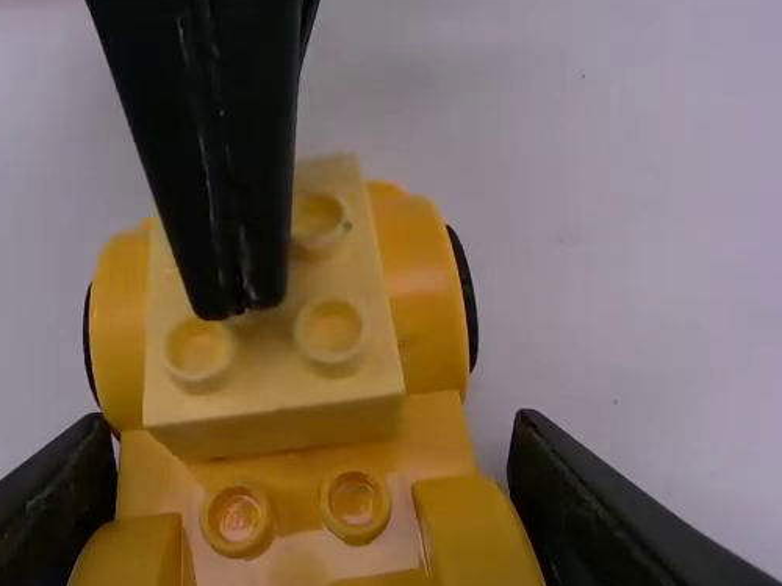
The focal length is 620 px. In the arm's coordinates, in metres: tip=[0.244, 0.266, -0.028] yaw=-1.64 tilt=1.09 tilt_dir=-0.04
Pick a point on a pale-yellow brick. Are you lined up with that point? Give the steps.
Pale-yellow brick: at (318, 286)
Going straight down, the gripper lands at: (316, 449)
Offset right in the picture ≈ 0.002 m
Offset up in the picture ≈ 0.012 m
Picture right, in the arm's axes = (cos(yaw), sin(yaw)) = (cos(-1.64), sin(-1.64)) = (-0.069, -0.998)
Picture up, in the arm's axes = (-sin(yaw), cos(yaw)) = (0.998, -0.069)
Move = offset right · picture right + offset up · picture up = 0.002 · (-0.069, -0.998) + 0.012 · (0.998, -0.069) = (0.012, -0.003) m
Goal = tip + move = (0.244, 0.266) + (0.012, -0.003) = (0.256, 0.263) m
Distance to move = √(0.012² + (-0.003)²) = 0.012 m
Lined up (within 0.02 m)? 0.012 < 0.02, so yes
